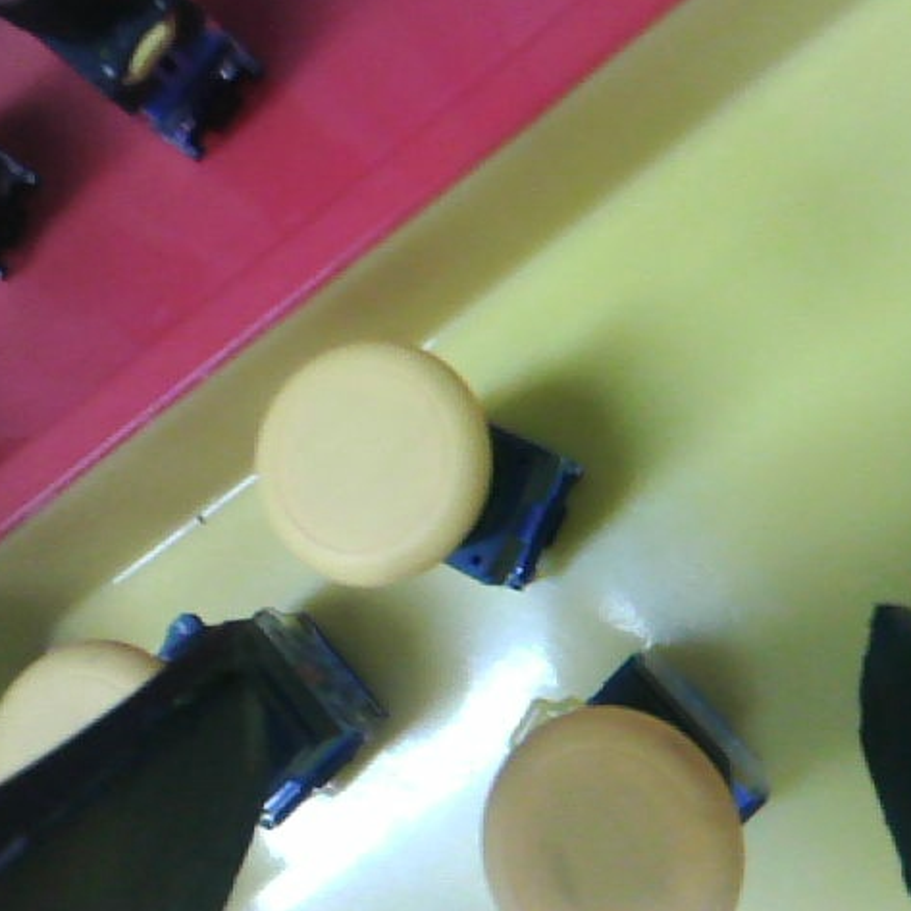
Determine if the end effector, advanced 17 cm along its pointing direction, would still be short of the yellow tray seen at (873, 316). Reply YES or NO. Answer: NO
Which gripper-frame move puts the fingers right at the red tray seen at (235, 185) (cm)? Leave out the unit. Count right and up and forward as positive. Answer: [-8.4, 4.5, 15.4]
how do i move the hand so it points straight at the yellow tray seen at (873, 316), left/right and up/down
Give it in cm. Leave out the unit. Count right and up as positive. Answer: [6.7, 2.2]
